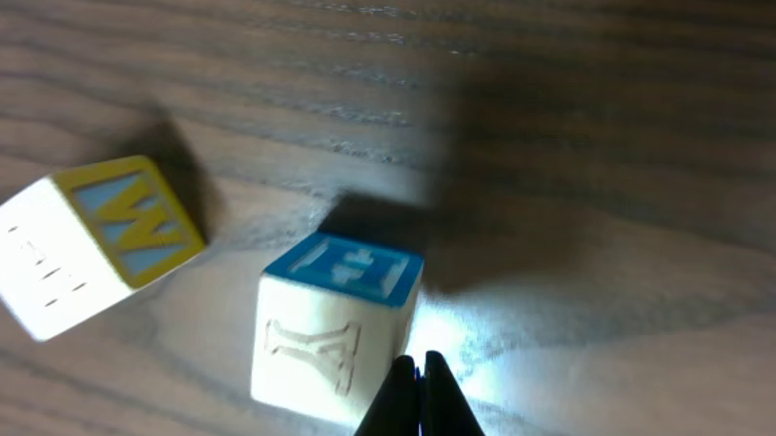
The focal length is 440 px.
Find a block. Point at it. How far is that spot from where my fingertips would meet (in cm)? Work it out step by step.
Where the fingertips would meet: pixel (411, 391), depth ≈ 9.5 cm
Block: pixel (90, 233), depth ≈ 9.2 cm
Ahead = object depth - fingertip depth = 9.2 - 9.5 = -0.3 cm
Right of the fingertips ≈ -6.8 cm
Down from the fingertips ≈ -3.4 cm
Total distance = √(ahead² + right² + down²) = √((-0.3)² + (-6.8)² + (-3.4)²) = 7.6 cm
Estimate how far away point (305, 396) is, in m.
0.092
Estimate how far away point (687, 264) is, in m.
0.102
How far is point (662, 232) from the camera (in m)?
0.101
